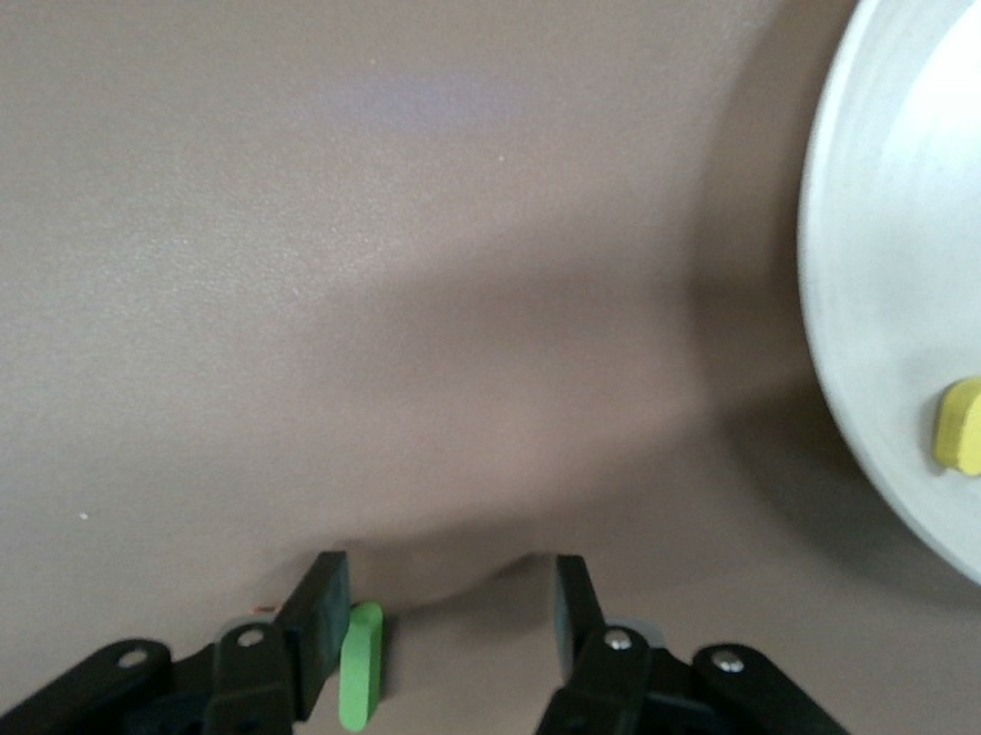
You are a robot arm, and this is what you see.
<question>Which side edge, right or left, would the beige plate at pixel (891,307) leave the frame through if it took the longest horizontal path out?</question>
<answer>left</answer>
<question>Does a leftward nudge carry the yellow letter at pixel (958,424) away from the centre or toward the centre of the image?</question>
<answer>toward the centre</answer>
